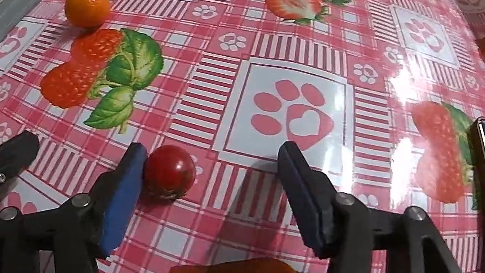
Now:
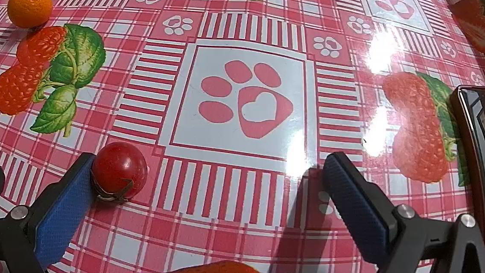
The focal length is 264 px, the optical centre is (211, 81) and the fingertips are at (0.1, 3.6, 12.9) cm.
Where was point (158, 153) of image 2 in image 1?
[212, 157]
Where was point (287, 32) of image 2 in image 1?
[331, 57]
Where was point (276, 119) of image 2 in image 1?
[319, 135]
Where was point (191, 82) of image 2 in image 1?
[244, 95]
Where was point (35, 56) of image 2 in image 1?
[91, 56]
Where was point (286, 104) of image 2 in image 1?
[328, 122]
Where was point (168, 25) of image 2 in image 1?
[223, 41]
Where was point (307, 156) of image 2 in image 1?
[343, 169]
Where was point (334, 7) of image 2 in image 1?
[372, 36]
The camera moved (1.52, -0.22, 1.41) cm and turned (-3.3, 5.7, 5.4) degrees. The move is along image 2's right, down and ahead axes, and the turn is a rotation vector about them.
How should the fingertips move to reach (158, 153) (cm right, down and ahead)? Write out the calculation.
In image 1: (212, 157)
Lens distortion: small
With the camera's turn undone = (212, 157) rotated by (3.3, -5.7, -5.4) degrees = (192, 142)
Parallax in x = 192 − 158 = 34 px
Pixels from centre = 192 − 211 = -19 px
Depth = (focal length × move right − pixels from centre × move ahead) / parallax = (264 × 1.52 − (-19) × 1.41) / 34 = (401.28 − (-26.79)) / 34 = 428.07 / 34 = 12.6 cm
Right of the camera ≈ -2.6 cm
Down from the camera ≈ 3.6 cm
From the fingertips = (right, down, depth) − fingertips = (-2.6, 3.6, 12.6) − (0.1, 3.6, 12.9) = (-2.7, 0.0, -0.3) cm
Between the fingers? maybe
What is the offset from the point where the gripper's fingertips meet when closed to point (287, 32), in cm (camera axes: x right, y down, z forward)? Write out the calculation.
In image 1: (331, 57)
Lens distortion: too large to triangulate
Depth by eye ≈ 16.2 cm
Right of the camera ≈ 4.9 cm
Down from the camera ≈ -3.1 cm
From the fingertips = (right, down, depth) − fingertips = (4.9, -3.1, 16.2) − (0.1, 3.6, 12.9) = (4.8, -6.7, 3.3) cm
Between the fingers? no
